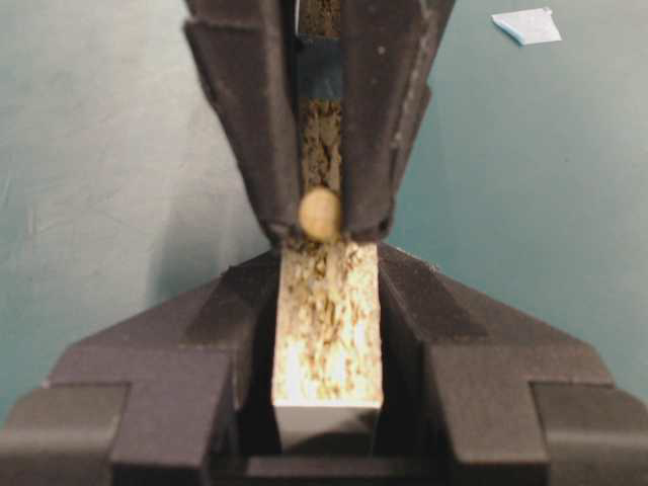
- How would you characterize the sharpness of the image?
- Somewhat soft and slightly blurry.
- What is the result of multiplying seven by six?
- Forty-two.
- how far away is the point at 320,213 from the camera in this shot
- roughly 9 cm
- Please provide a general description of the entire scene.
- Dark gripper parts fill much of the view, with two fingers reaching down from the top and angular pieces along the bottom. A small, rounded, yellowish object appears at the fingertips, in front of a speckled tan and brown strip. A teal-green surface lies behind them, with a small pale scrap near the top right.
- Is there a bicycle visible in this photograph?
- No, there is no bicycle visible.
